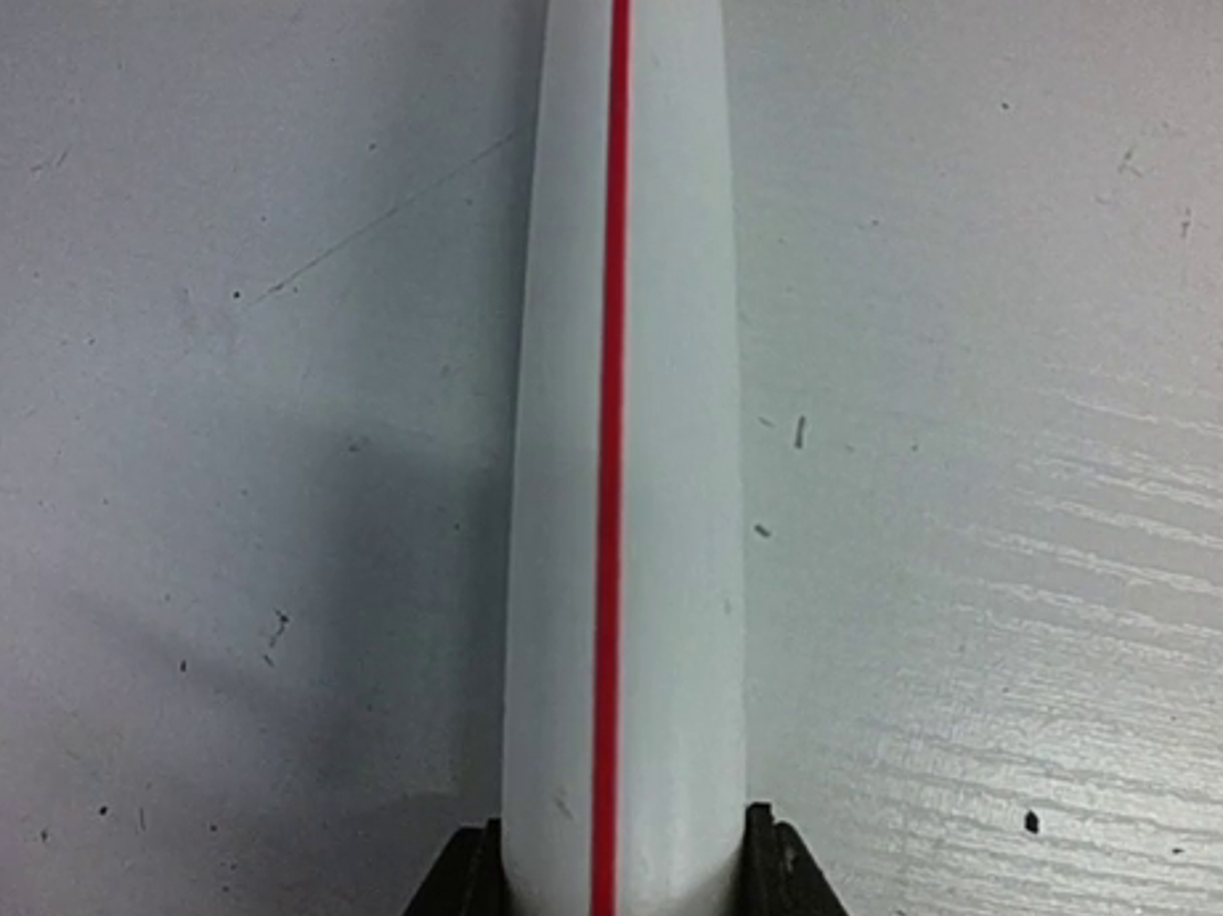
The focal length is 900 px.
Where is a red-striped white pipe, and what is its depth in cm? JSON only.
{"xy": [622, 750], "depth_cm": 8.7}
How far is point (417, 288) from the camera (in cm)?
12.6
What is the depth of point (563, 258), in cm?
11.4
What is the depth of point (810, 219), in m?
0.121
